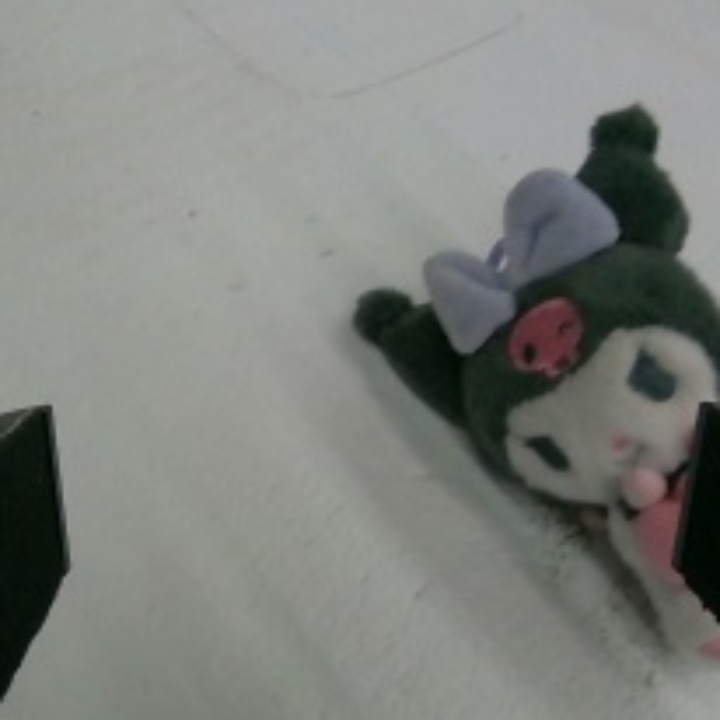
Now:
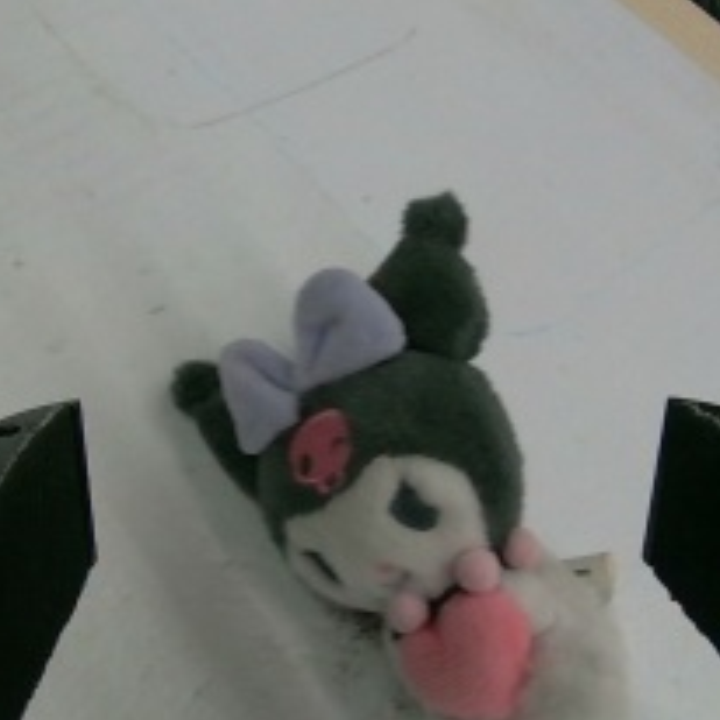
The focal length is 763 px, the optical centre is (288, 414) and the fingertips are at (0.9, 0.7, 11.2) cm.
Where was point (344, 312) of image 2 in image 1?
[559, 207]
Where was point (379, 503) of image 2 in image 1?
[619, 373]
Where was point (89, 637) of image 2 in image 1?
[307, 544]
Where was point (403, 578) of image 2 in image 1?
[638, 453]
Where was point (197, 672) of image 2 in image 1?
[415, 576]
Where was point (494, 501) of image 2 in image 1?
out of view
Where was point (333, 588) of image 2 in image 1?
[556, 478]
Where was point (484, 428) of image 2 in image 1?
[707, 305]
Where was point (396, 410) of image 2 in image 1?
[627, 287]
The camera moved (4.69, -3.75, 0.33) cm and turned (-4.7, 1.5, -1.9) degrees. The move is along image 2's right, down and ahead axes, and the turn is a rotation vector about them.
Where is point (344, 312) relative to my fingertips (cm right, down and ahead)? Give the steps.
Match in image 1: (559, 207)
Lens distortion: small
Without the rotation = (559, 207) rotated by (4.7, -1.5, 1.9) degrees = (551, 149)
Shift in x = 551 - 344 = 207 px
Pixels from centre = 551 - 288 = 263 px
Depth = (focal length × move right - pixels from centre × move ahead) / shift = (763 × 4.69 - 263 × 0.33) / 207 = (3578.47 - 86.79) / 207 = 3491.68 / 207 = 16.9 cm
Right of the camera = (x - centre x) × depth / focal length = (344 - 288) × 16.9 / 763 = 1.2 cm
Down from the camera = (y - centre y) × depth / focal length = (312 - 414) × 16.9 / 763 = -2.3 cm
Offset = (right, down, depth) - fingertips = (1.2, -2.3, 16.9) - (0.9, 0.7, 11.2) = (0.3, -3.0, 5.7) cm
Would the fingertips close on that exact spot? no
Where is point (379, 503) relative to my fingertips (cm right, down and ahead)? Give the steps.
Match in image 1: (619, 373)
Lens distortion: small
Without the rotation = (619, 373) rotated by (4.7, -1.5, 1.9) degrees = (600, 321)
Shift in x = 600 - 379 = 221 px
Pixels from centre = 600 - 288 = 312 px
Depth = (focal length × move right - pixels from centre × move ahead) / shift = (763 × 4.69 - 312 × 0.33) / 221 = (3578.47 - 102.96) / 221 = 3475.51 / 221 = 15.7 cm
Right of the camera = (x - centre x) × depth / focal length = (379 - 288) × 15.7 / 763 = 1.9 cm
Down from the camera = (y - centre y) × depth / focal length = (503 - 414) × 15.7 / 763 = 1.8 cm
Offset = (right, down, depth) - fingertips = (1.9, 1.8, 15.7) - (0.9, 0.7, 11.2) = (1.0, 1.1, 4.5) cm
Would the fingertips close on that exact spot? no
